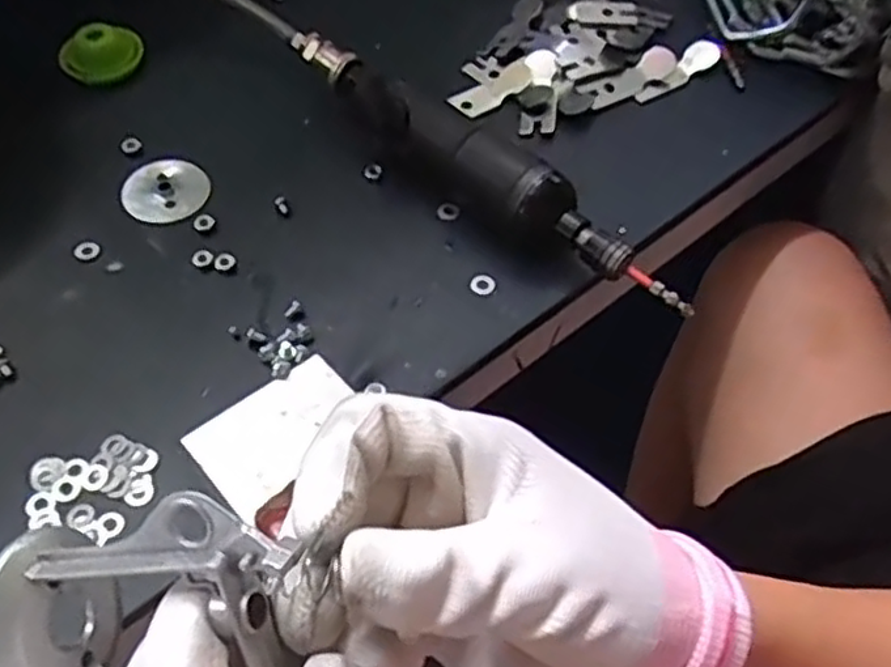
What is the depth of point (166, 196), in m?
0.448
